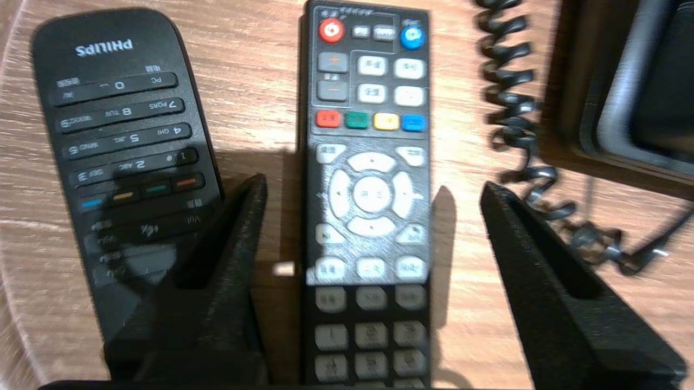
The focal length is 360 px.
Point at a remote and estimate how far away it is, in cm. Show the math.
Location: (367, 227)
Edge pixels: (304, 194), (429, 193)
Size in pixels = √((429 − 304)² + (194 − 193)²) = 125 px
Real size ≈ 4.3 cm
Depth = focal length × real size / size in pixels = 360 × 4.3 / 125 = 12.4 cm
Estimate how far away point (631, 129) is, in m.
0.136
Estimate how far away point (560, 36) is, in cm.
15.2
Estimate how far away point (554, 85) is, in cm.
15.2
